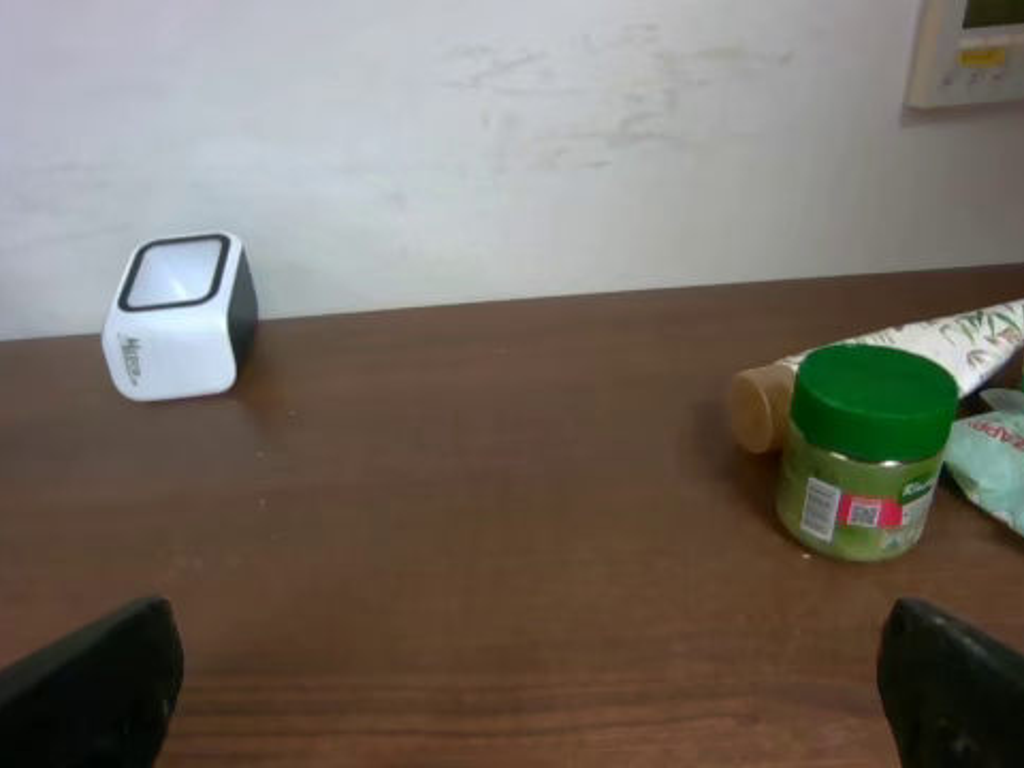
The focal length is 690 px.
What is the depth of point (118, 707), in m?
0.082
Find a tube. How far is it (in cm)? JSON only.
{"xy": [969, 342], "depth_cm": 40.9}
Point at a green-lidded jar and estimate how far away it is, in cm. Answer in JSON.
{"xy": [875, 395], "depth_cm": 29.5}
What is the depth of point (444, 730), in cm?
26.4
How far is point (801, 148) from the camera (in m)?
0.573
